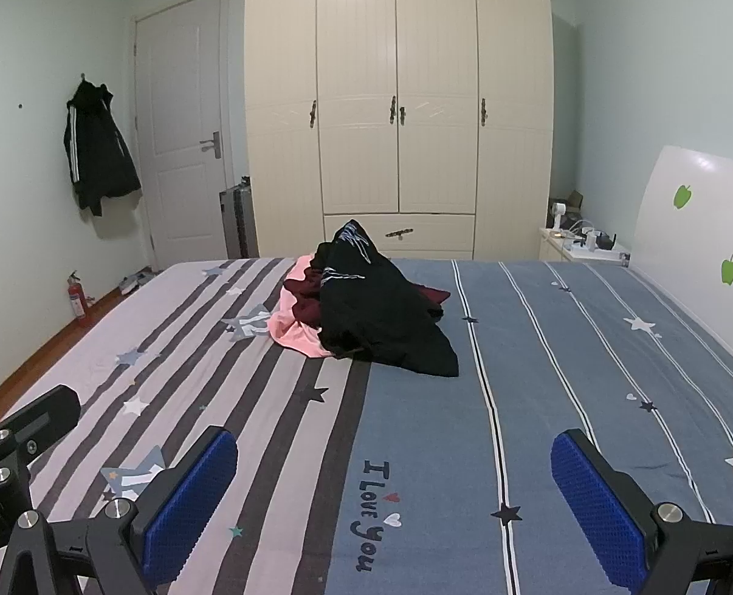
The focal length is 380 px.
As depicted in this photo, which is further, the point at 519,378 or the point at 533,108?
the point at 533,108

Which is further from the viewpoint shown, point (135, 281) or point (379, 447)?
point (135, 281)

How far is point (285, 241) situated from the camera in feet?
6.76

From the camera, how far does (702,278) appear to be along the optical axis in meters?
0.89

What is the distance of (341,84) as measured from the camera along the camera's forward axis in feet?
5.60

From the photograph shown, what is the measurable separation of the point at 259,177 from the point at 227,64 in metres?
1.10

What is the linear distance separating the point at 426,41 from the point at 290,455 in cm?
191.1

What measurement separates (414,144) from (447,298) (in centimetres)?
106.7

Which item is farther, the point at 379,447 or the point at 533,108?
the point at 533,108

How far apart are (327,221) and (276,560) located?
70.01 inches

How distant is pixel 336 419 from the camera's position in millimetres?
644

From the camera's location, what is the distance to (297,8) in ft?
5.03

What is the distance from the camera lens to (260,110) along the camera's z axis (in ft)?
5.86

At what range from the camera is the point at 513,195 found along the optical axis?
6.078 feet

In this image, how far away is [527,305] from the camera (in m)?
1.03

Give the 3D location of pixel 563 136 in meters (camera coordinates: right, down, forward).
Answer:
(1.340, -1.147, 2.184)

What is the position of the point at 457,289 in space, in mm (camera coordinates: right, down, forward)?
(282, -25, 1139)

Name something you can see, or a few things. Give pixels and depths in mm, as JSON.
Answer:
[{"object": "black garment", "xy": [385, 312], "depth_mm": 842}]
